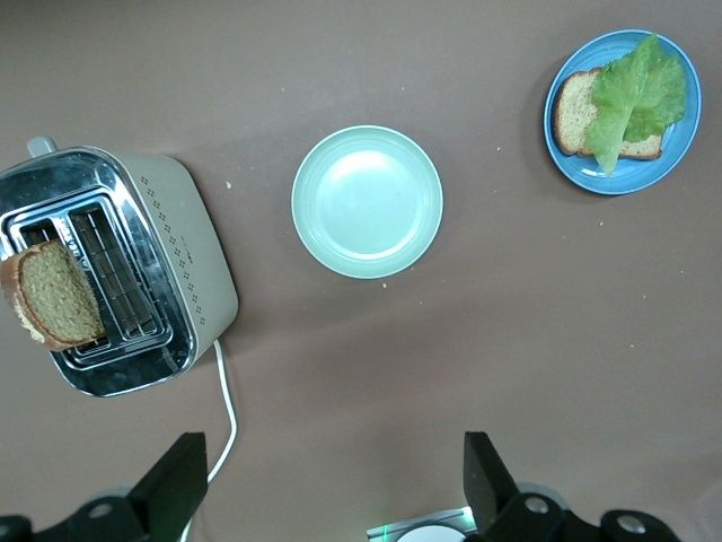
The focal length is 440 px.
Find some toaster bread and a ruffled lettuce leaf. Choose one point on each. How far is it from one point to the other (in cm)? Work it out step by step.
Toaster bread: pixel (46, 287), depth ≈ 41.3 cm
Ruffled lettuce leaf: pixel (637, 90), depth ≈ 52.0 cm
Offset in the image plane ≈ 67.3 cm
Depth offset = 52.0 - 41.3 = 10.7 cm
Straight-line distance = sqrt(offset in the image plane^2 + depth offset^2) = sqrt(67.3^2 + 10.7^2) = 68.1 cm
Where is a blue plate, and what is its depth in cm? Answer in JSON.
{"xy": [633, 175], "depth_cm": 57.6}
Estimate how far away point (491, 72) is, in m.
0.562
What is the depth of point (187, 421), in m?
0.667
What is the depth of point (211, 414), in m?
0.665
